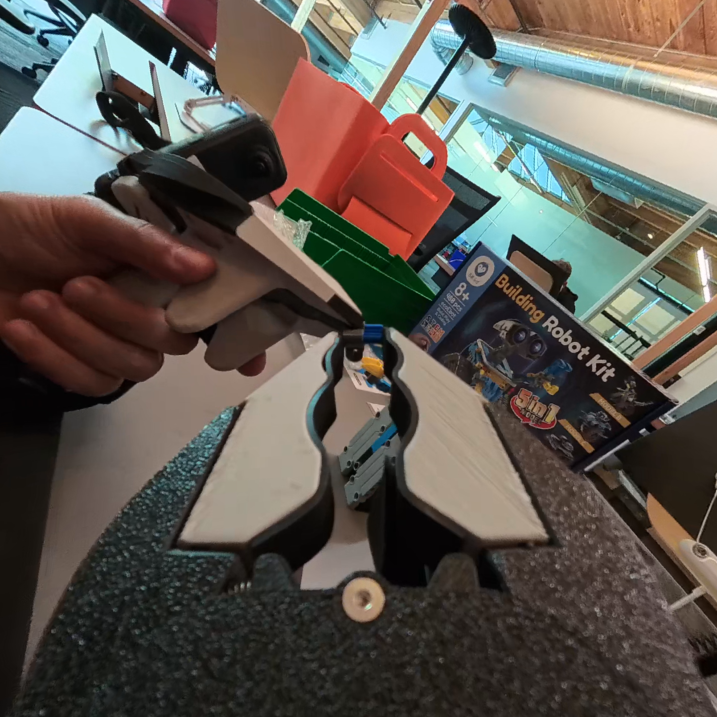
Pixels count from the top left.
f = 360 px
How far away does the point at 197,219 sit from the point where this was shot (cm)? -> ~16.1 cm
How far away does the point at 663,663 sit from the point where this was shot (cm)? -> ~4.6 cm
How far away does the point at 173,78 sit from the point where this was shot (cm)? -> ~125.2 cm
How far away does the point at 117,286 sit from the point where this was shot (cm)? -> ~16.9 cm
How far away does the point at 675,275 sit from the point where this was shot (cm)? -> ~371.3 cm
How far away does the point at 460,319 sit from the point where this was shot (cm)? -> ~55.4 cm
